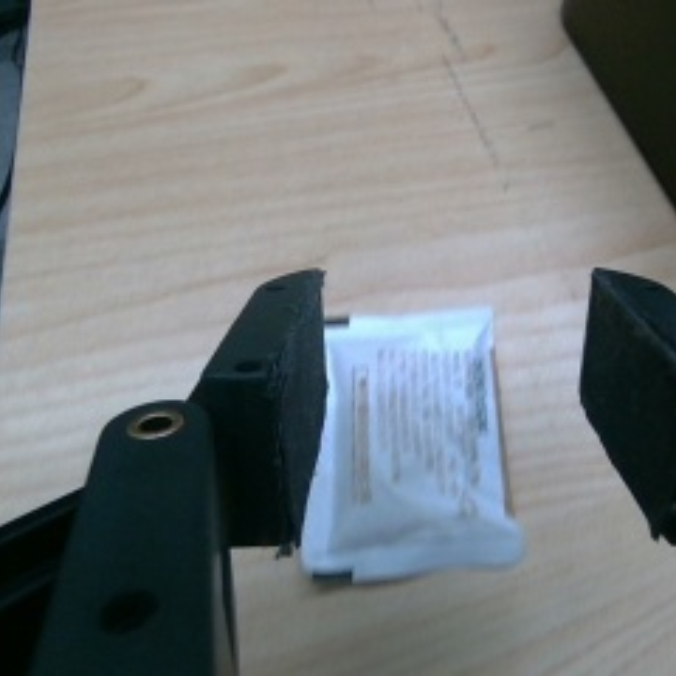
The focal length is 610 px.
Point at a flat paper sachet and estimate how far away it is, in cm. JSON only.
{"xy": [418, 435], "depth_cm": 14.8}
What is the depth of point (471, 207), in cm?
19.6
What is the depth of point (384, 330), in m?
0.16
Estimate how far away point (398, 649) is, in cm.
12.7
